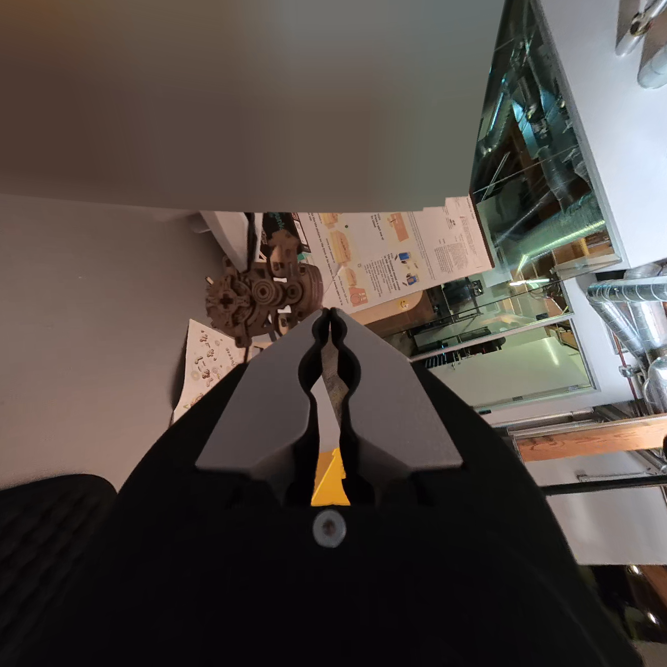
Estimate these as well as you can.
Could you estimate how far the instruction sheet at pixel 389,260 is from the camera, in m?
~0.589 m

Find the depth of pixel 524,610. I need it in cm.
~4.1 cm

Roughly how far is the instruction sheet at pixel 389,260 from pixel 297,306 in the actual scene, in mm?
~476 mm

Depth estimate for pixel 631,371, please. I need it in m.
~3.126 m

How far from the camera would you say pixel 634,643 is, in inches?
~189.3 in

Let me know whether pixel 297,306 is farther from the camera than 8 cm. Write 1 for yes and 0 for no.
1

